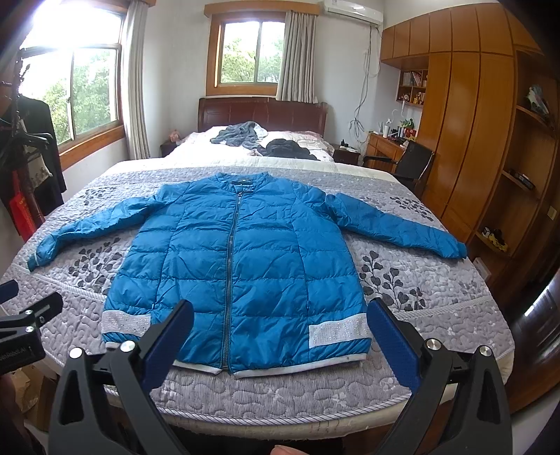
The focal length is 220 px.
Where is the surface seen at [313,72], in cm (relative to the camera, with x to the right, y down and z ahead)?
(45.1, -227.3, 226.0)

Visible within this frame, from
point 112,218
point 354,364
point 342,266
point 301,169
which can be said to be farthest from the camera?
point 301,169

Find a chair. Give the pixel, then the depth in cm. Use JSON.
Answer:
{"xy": [413, 164], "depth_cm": 173.5}

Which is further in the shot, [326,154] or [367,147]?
[367,147]

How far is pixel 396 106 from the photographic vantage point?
2.58 meters

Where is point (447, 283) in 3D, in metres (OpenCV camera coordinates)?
(0.299, 0.079, 0.294)

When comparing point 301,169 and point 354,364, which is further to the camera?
point 301,169

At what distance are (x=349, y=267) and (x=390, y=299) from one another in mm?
79

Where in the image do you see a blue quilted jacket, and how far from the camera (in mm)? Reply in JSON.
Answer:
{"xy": [241, 259], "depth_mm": 285}

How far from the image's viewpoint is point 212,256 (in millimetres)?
292

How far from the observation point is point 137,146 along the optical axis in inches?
69.96

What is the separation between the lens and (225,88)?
8.068ft

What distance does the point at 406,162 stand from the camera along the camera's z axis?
6.006 feet

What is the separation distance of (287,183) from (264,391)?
447 mm

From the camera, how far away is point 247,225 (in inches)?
14.09

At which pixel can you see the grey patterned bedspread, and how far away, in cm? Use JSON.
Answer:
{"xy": [431, 290], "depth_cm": 28.4}

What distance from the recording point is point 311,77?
229.9cm

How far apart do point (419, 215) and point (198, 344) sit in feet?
1.99

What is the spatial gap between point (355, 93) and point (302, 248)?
129.68 inches

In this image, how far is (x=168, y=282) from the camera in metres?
0.25
